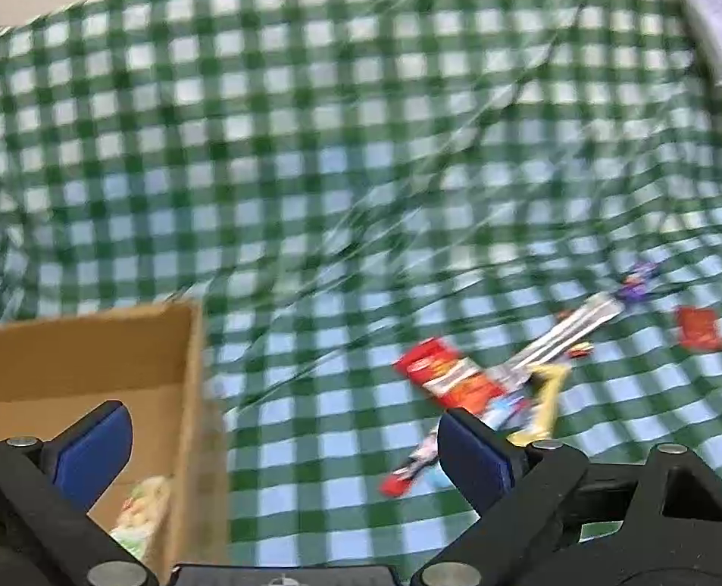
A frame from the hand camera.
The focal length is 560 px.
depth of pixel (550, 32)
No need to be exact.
Roughly 716 mm
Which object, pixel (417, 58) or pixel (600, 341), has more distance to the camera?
Pixel (417, 58)
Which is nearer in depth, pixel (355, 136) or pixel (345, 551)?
Pixel (345, 551)
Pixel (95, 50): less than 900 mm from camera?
Yes
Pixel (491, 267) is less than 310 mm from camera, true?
No
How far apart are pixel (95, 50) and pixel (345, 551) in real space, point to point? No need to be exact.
Roughly 673 mm
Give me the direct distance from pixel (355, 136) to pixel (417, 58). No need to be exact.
Roughly 136 mm
